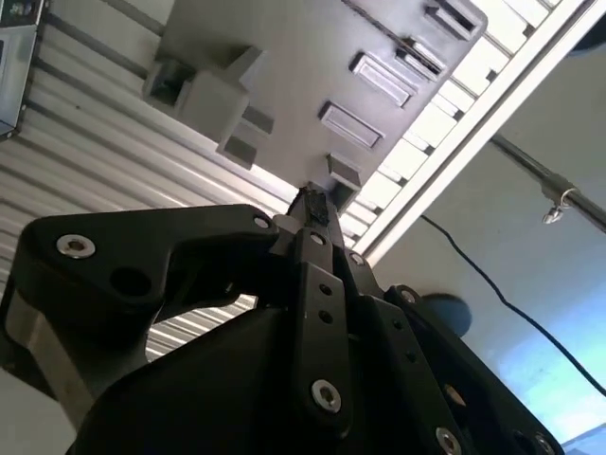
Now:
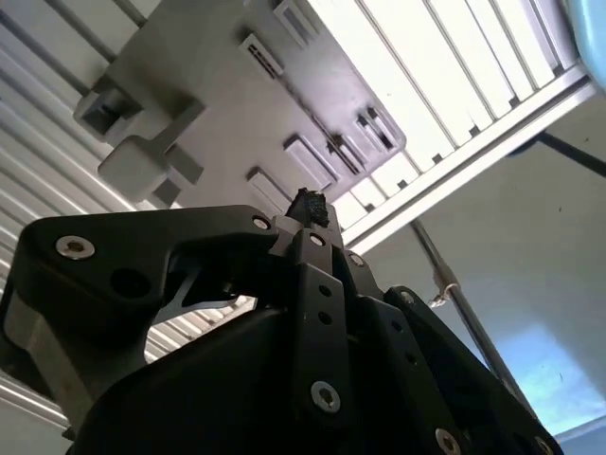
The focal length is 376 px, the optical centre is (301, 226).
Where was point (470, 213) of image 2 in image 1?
[557, 130]
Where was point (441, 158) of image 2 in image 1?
[534, 29]
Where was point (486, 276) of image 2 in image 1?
[593, 195]
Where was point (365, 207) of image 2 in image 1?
[454, 115]
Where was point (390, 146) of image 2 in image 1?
[471, 27]
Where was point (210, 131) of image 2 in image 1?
[272, 76]
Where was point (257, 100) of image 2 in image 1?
[312, 27]
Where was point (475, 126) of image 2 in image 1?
out of view
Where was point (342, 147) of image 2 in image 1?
[416, 46]
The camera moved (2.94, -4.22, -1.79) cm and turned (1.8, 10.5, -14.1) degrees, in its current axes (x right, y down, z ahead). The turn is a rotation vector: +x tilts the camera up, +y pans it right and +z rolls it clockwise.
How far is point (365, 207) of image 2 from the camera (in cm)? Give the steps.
Same point in image 1: (454, 115)
Lens distortion: small
Corrected for the turn = (454, 115) rotated by (-1.8, -10.5, 14.1) degrees = (397, 163)
Parallax in y = 163 - 207 = -44 px
Pixels from centre = 163 - 226 = -63 px
Depth = (focal length * move down - pixels from centre * move ahead) / parallax = (376 * (-4.22) - (-63) * (-1.79)) / (-44) = (-1586.72 - 112.77) / (-44) = -1699.49 / (-44) = 38.6 cm
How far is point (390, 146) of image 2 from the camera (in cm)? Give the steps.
Same point in image 1: (471, 27)
Lens distortion: small
Corrected for the turn = (471, 27) rotated by (-1.8, -10.5, 14.1) degrees = (430, 90)
Parallax in y = 90 - 146 = -56 px
Pixels from centre = 90 - 226 = -136 px
Depth = (focal length * move down - pixels from centre * move ahead) / parallax = (376 * (-4.22) - (-136) * (-1.79)) / (-56) = (-1586.72 - 243.44) / (-56) = -1830.16 / (-56) = 32.7 cm
